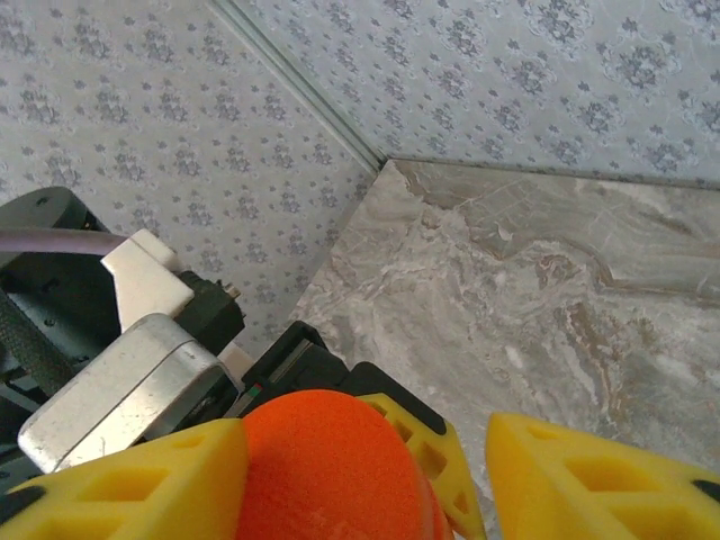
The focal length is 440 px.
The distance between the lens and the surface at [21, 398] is 17.8 centimeters.
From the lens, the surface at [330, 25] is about 61.5 centimeters away.
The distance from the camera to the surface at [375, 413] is 9.5 centimeters.
